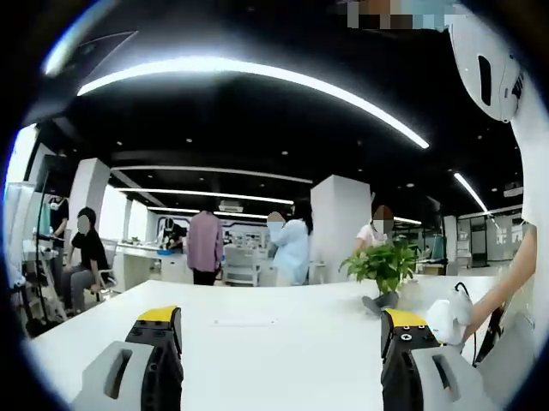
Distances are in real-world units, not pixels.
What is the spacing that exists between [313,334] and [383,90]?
211.1 centimetres

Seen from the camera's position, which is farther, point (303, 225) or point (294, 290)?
point (303, 225)

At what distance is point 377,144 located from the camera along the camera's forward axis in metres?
2.381

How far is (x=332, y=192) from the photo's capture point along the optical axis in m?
3.327

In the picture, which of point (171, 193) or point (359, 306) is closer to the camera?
point (359, 306)

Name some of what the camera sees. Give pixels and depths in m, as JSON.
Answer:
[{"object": "potted green plant", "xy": [385, 267], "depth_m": 0.664}, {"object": "flat white sheet", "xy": [244, 320], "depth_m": 0.574}]

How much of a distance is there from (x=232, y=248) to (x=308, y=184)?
90.03 inches

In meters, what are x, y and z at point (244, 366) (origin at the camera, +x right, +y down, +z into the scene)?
(-0.087, 0.325, 0.302)

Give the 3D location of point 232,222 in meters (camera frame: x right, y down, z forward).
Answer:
(-1.303, 0.043, 4.522)

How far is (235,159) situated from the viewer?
9.891 ft

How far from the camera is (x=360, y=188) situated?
3441mm

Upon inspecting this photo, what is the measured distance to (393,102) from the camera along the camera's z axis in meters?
1.423

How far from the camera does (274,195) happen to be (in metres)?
4.675

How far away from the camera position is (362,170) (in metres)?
3.195

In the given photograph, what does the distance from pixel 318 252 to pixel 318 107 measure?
2.572 m

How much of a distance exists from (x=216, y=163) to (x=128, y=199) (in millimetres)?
3076

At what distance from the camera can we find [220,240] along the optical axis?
2006 mm
